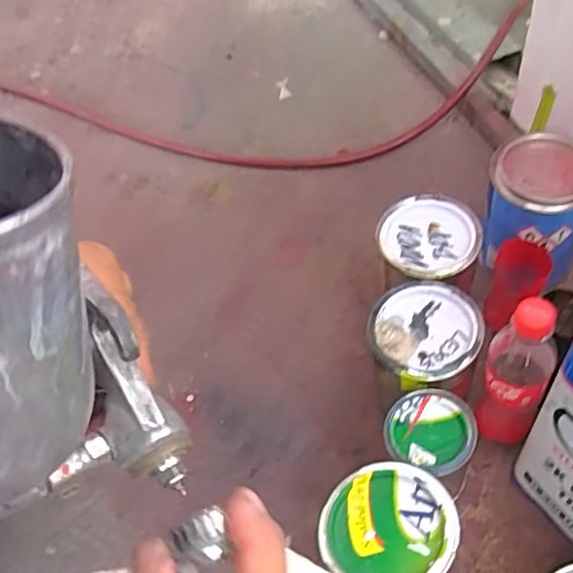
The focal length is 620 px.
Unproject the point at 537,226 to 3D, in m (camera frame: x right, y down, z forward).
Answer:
(0.250, -0.060, 0.591)

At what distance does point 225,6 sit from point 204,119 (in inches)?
11.08

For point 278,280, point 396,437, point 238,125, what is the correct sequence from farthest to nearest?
point 238,125 > point 278,280 > point 396,437

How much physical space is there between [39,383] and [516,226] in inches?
20.85

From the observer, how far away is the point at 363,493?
0.46 metres

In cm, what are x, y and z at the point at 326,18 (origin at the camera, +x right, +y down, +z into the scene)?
(7.4, -43.1, 106.0)

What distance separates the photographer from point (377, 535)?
1.442 feet

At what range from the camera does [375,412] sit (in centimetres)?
60.5

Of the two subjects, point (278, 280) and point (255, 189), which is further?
point (255, 189)

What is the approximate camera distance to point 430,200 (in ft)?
2.05

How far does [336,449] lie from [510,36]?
67.4cm

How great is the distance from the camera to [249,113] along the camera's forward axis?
929 mm

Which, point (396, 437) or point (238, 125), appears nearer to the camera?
point (396, 437)

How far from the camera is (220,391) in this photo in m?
0.65

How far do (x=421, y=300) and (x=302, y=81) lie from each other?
50.6 cm

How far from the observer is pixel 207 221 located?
31.86 inches

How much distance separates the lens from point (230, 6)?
1110 millimetres

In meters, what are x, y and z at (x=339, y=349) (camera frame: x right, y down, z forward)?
(0.059, 0.069, 0.658)

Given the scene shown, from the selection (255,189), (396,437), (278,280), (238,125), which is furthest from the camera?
(238,125)

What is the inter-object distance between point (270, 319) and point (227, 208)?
188 millimetres

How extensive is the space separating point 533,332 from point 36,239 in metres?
0.37

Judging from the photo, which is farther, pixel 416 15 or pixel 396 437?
pixel 416 15

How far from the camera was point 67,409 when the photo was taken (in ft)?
0.64
